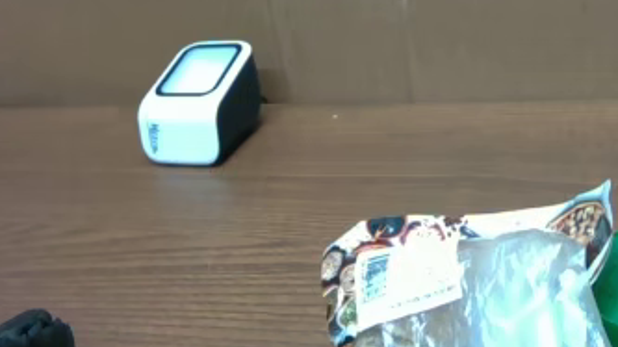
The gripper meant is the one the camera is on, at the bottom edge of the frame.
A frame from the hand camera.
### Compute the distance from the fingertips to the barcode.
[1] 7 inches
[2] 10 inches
[1]

